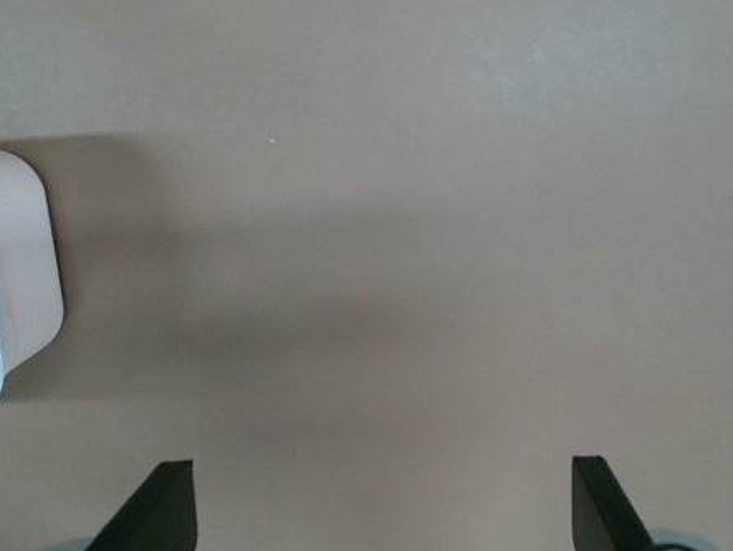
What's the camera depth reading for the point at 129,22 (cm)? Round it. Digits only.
58
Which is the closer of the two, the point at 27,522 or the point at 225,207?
point at 225,207
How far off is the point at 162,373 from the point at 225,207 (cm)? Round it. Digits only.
18
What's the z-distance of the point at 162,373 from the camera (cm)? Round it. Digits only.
65
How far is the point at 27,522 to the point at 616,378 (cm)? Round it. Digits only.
62
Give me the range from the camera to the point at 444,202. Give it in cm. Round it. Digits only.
58
